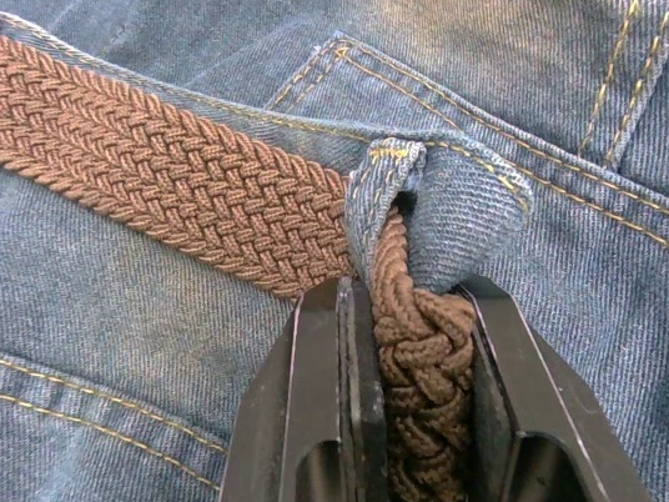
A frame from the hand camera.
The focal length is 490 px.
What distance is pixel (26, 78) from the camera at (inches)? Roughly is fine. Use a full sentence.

Seen from the camera, pixel (26, 78) lies at a depth of 5 in.

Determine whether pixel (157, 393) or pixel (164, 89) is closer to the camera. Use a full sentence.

Of pixel (157, 393) and pixel (164, 89), the lower depth value goes to pixel (157, 393).

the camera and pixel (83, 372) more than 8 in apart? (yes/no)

No.

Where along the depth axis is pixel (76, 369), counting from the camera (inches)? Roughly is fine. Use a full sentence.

The depth of pixel (76, 369) is 4 in.

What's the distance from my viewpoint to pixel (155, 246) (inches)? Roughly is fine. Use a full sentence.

The z-distance from the camera to pixel (155, 246) is 4 in.

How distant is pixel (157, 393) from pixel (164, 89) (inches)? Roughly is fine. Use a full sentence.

The 3D distance between pixel (164, 89) and pixel (157, 393) comes to 3 in.

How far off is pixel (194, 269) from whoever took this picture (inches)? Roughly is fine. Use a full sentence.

The range from the camera to pixel (194, 269) is 4 in.

